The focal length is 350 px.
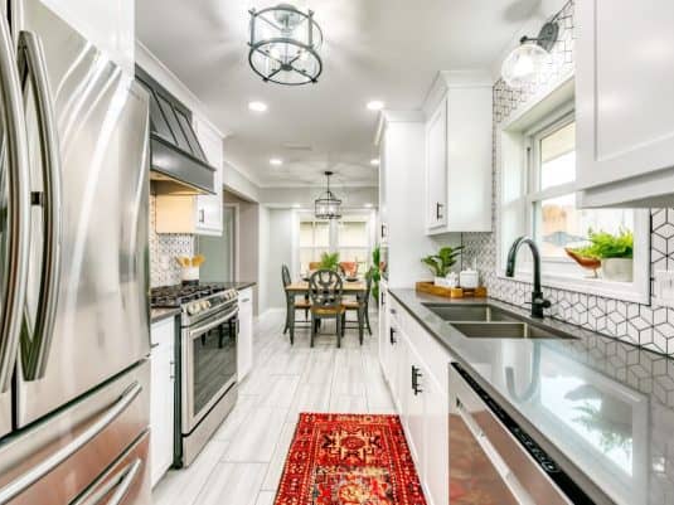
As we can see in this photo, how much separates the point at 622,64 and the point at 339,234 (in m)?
6.62

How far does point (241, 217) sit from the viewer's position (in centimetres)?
685

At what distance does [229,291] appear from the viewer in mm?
2720

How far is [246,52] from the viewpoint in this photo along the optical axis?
7.54ft

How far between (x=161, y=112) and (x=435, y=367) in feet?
7.46

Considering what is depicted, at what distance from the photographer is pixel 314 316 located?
15.3 feet

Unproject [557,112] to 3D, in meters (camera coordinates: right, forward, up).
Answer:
(1.23, 1.93, 0.78)

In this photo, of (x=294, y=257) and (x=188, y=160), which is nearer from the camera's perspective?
(x=188, y=160)

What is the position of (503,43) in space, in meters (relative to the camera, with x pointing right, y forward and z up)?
(1.05, 2.19, 1.32)

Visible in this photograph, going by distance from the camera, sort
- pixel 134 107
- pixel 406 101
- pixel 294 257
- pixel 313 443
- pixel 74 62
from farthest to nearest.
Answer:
pixel 294 257 → pixel 406 101 → pixel 313 443 → pixel 134 107 → pixel 74 62

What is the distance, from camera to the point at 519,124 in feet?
7.21

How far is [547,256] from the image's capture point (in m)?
2.05

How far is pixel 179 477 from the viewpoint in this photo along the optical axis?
6.35 feet

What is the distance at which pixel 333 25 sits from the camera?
6.62 feet

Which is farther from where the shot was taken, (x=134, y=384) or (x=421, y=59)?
(x=421, y=59)

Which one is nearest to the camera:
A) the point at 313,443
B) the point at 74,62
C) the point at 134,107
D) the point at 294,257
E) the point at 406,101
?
the point at 74,62

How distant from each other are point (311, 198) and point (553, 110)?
18.0ft

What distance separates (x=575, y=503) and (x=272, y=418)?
2.40 metres

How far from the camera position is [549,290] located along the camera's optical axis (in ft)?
5.81

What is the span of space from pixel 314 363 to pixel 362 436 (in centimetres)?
160

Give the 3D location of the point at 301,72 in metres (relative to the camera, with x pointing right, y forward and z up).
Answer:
(-0.19, 1.89, 0.97)

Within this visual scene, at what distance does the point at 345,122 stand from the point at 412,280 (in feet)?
5.62
